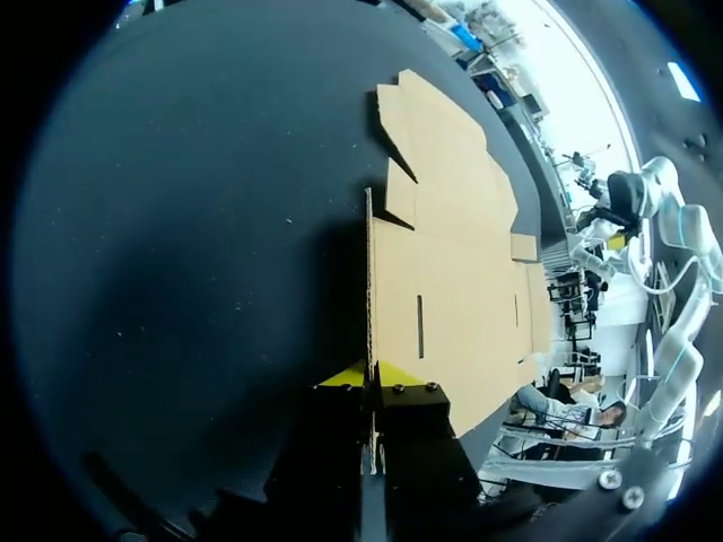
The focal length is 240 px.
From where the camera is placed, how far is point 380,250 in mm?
147

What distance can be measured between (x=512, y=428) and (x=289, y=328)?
1522 mm

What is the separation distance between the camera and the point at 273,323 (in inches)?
4.17

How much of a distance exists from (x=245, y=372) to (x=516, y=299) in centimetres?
30.6

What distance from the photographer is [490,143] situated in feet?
1.142

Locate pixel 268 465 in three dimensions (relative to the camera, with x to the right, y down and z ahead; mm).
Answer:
(-54, 98, 86)

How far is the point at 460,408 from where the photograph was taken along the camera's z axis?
0.557 ft

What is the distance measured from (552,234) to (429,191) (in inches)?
48.79

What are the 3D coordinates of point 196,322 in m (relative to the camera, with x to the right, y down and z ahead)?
(-0.078, 0.019, 0.084)

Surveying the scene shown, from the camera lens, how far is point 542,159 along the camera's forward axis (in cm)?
95.6

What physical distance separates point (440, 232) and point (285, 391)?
15.8cm

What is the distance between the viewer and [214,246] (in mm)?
93

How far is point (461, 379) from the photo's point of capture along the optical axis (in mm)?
175

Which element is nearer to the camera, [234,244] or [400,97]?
[234,244]

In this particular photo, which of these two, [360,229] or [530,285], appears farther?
[530,285]

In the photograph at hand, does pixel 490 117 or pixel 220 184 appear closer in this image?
pixel 220 184

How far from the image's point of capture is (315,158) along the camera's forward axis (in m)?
0.133

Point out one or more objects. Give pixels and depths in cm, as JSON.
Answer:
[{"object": "box", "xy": [452, 260], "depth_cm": 18.8}]
